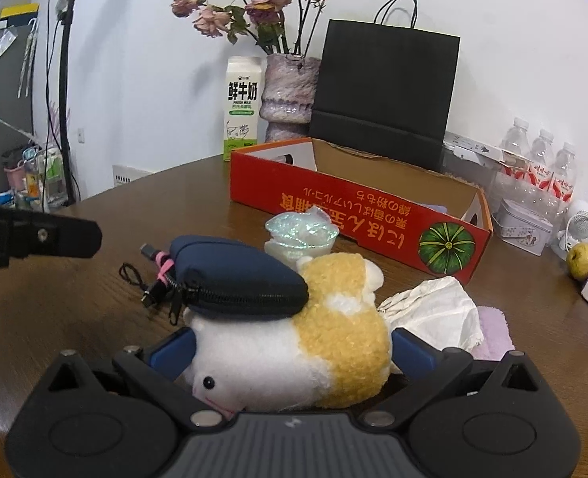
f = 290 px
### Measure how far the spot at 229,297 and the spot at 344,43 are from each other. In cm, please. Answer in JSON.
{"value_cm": 52.9}

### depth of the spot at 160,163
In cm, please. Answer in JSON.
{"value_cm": 96.8}

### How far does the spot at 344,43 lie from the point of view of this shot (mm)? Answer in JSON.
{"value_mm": 459}

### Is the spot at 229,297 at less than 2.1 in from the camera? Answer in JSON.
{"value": false}

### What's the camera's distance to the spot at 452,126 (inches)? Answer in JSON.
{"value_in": 20.5}

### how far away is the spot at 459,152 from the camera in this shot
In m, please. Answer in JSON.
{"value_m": 0.434}

